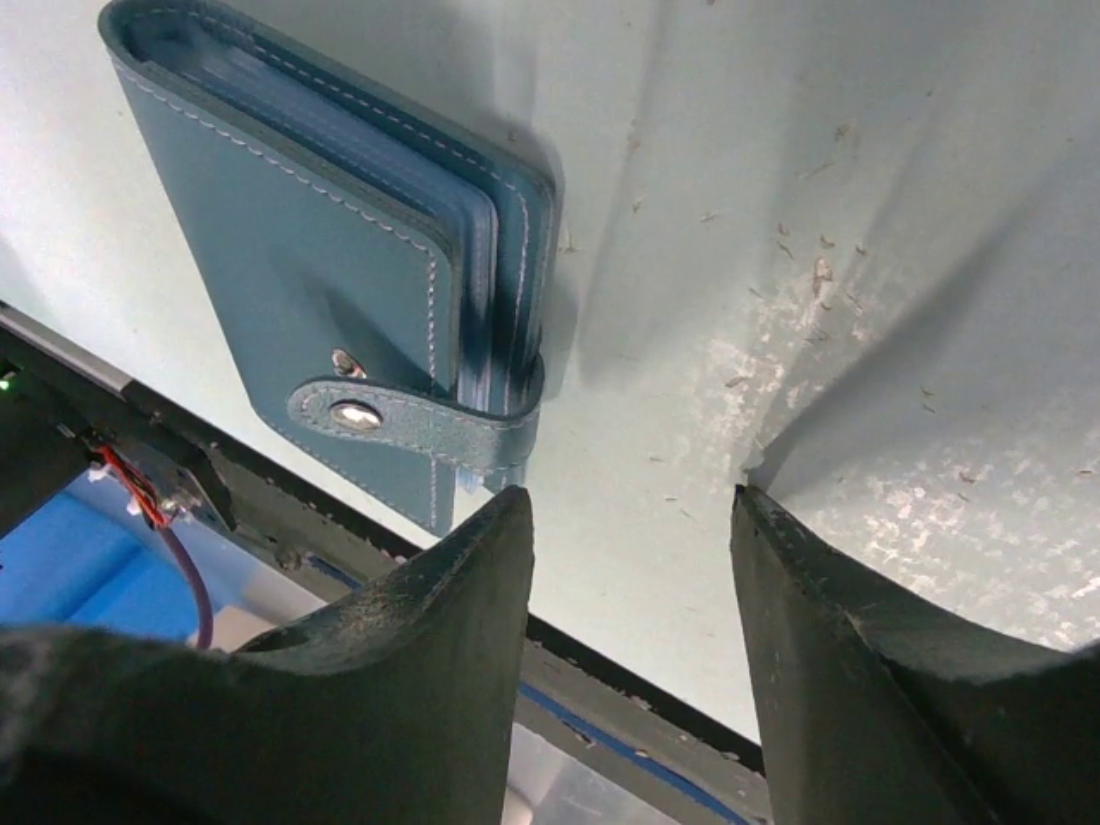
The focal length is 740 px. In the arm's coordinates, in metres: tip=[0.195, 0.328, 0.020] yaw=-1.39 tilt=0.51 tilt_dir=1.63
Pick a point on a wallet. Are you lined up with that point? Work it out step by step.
Wallet: at (368, 224)
Where the gripper would land: (656, 465)
Gap right in the picture ≈ -0.037 m
Gap up in the picture ≈ 0.060 m
Picture right, in the arm's axes = (cos(yaw), sin(yaw)) = (cos(-1.39), sin(-1.39)) = (0.180, -0.984)
Picture up, in the arm's axes = (-sin(yaw), cos(yaw)) = (0.984, 0.180)
Move = gap right · picture right + gap up · picture up = -0.037 · (0.180, -0.984) + 0.060 · (0.984, 0.180) = (0.052, 0.047) m
Goal = tip + move = (0.195, 0.328) + (0.052, 0.047) = (0.247, 0.375) m
Distance to move = √(0.052² + 0.047²) = 0.070 m
Lined up (within 0.02 m)? 0.070 ≥ 0.02, so no
